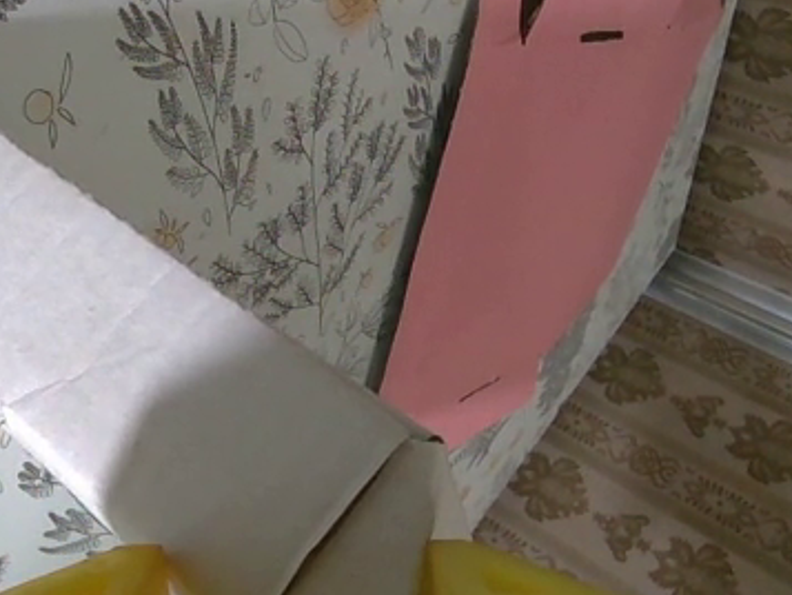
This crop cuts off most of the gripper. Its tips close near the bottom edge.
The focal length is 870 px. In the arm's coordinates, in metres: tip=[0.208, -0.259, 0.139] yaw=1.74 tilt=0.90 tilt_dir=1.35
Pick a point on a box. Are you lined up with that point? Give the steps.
Box: pixel (72, 356)
Where the gripper would land if lowered vertically: (274, 568)
Offset right in the picture ≈ 0.003 m
Offset up in the picture ≈ 0.006 m
Picture right, in the arm's axes = (cos(yaw), sin(yaw)) = (cos(1.74), sin(1.74)) = (-0.168, 0.986)
Picture up, in the arm's axes = (-sin(yaw), cos(yaw)) = (-0.986, -0.168)
Move = offset right × picture right + offset up × picture up = 0.003 × (-0.168, 0.986) + 0.006 × (-0.986, -0.168) = (-0.006, 0.002) m
Target = tip + move = (0.208, -0.259) + (-0.006, 0.002) = (0.202, -0.257) m
Distance to move = √((-0.006)² + 0.002²) = 0.006 m
Lined up (within 0.02 m)? 0.006 < 0.02, so yes
